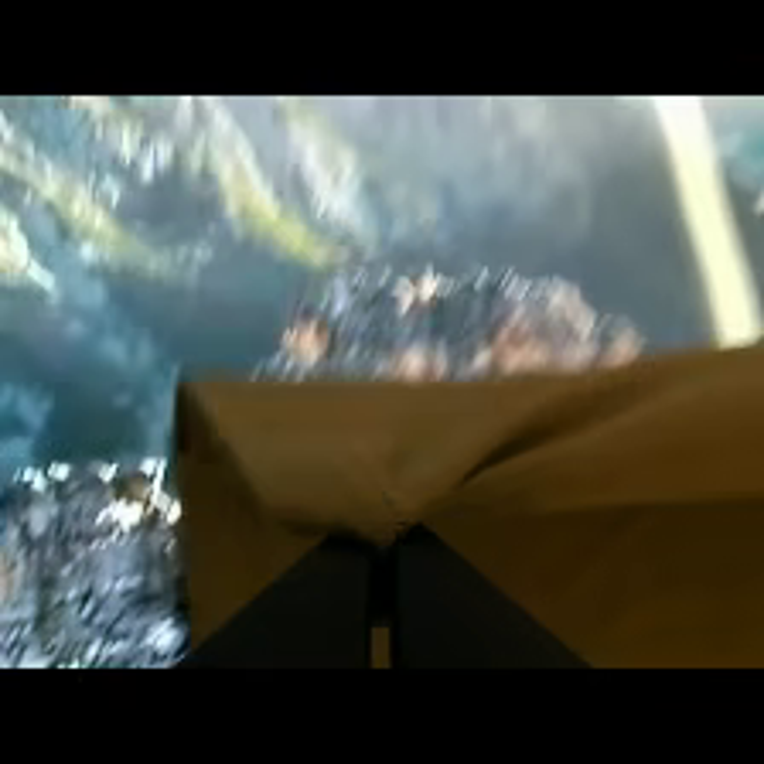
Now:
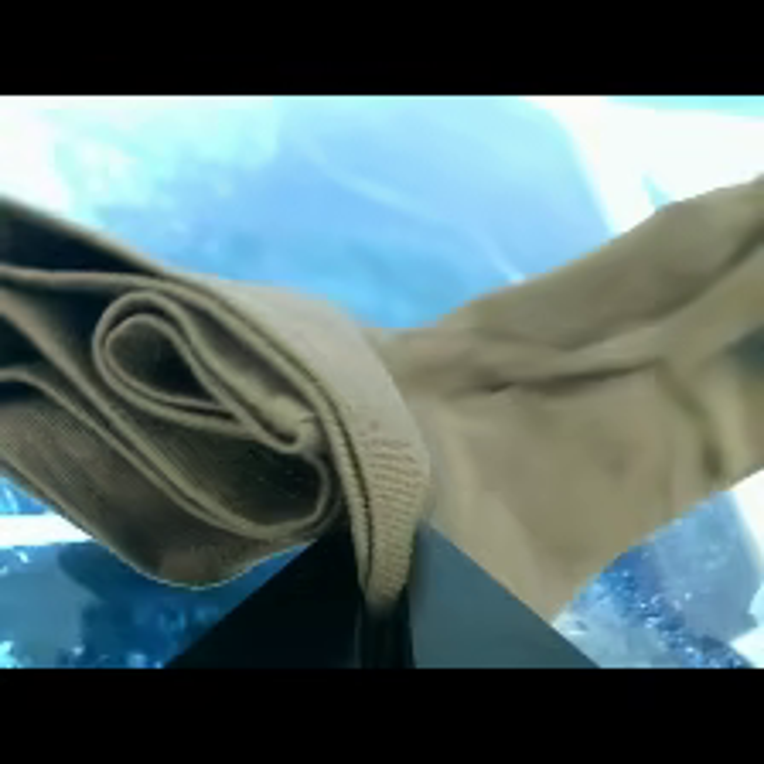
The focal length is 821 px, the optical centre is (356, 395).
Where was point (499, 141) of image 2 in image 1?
out of view
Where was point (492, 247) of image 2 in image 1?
out of view
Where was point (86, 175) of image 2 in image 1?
[413, 204]
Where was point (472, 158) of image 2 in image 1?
out of view
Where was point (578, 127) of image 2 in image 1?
out of view
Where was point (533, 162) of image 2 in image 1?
out of view
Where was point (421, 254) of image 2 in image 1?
out of view
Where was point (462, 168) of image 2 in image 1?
out of view
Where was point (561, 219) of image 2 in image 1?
out of view
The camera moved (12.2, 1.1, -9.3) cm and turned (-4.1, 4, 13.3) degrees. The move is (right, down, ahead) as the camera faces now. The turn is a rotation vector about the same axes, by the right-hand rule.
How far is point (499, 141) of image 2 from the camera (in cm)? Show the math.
Match in image 1: out of view, so can't triangulate
Estimated depth ≈ 51.4 cm
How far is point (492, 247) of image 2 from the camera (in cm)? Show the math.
Match in image 1: out of view, so can't triangulate
Estimated depth ≈ 49.0 cm
